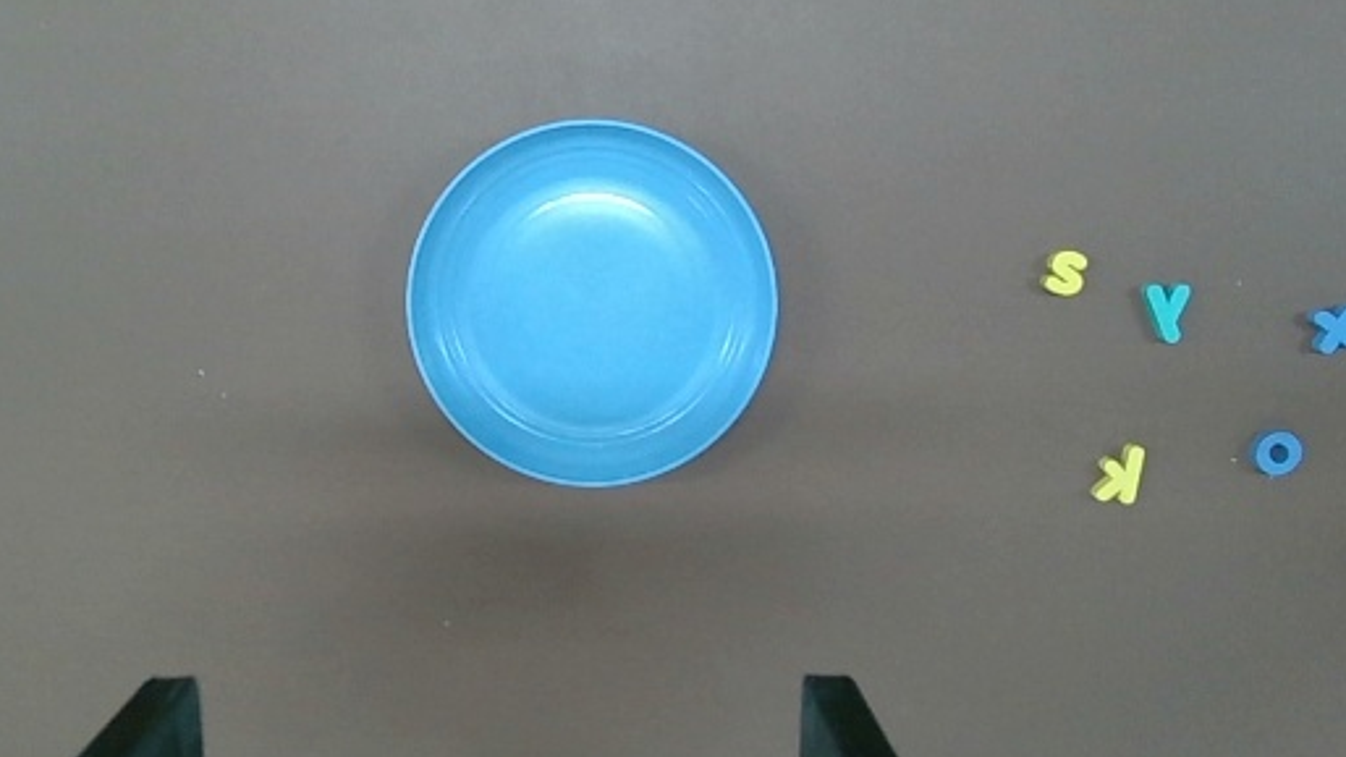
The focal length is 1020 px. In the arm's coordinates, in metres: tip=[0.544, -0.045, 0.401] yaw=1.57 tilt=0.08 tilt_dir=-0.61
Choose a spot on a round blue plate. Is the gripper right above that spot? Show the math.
Round blue plate: pixel (593, 271)
Where the gripper would land: (584, 316)
Error right in the picture ≈ 0.005 m
Error up in the picture ≈ 0.025 m
Picture right, in the arm's axes = (cos(yaw), sin(yaw)) = (cos(1.57), sin(1.57)) = (0.001, 1.000)
Picture up, in the arm's axes = (-sin(yaw), cos(yaw)) = (-1.000, 0.001)
Move = error right × picture right + error up × picture up = 0.005 × (0.001, 1.000) + 0.025 × (-1.000, 0.001) = (-0.025, 0.005) m
Goal = tip + move = (0.544, -0.045) + (-0.025, 0.005) = (0.519, -0.040) m
Length of the move = √((-0.025)² + 0.005²) = 0.025 m
Lined up (within 0.02 m)? 0.025 ≥ 0.02, so no
